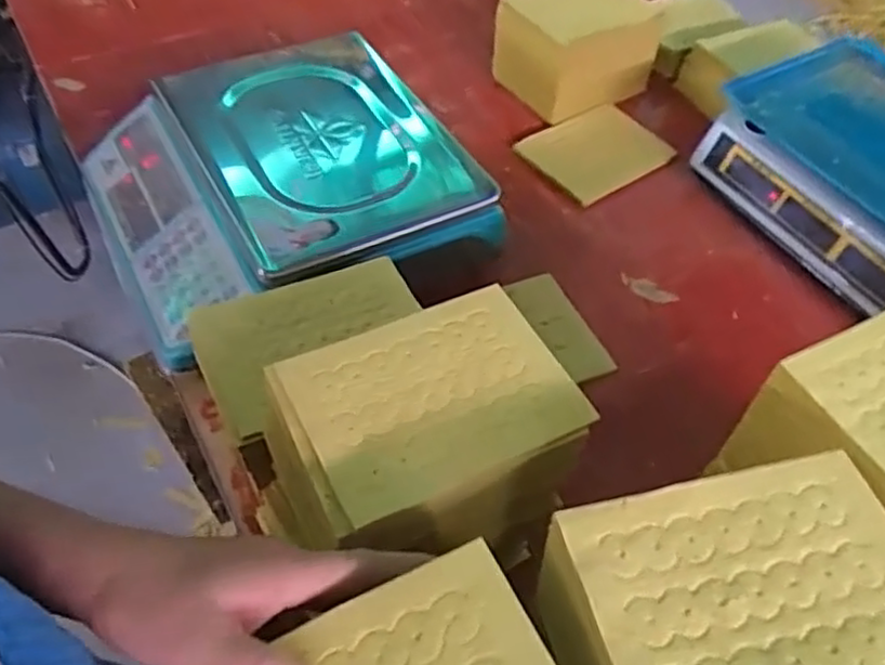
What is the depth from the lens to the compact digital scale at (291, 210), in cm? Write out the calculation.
Edge pixels: (115, 271), (453, 135)
Actual span across the line of sight ≈ 34.3 cm
Span in the image = √((453 − 115)² + (271 − 135)²) = 364 px
Focal length ≈ 750 px
Depth = focal length × actual span ÷ span in the image = 750 × 34.3 ÷ 364 = 70.7 cm
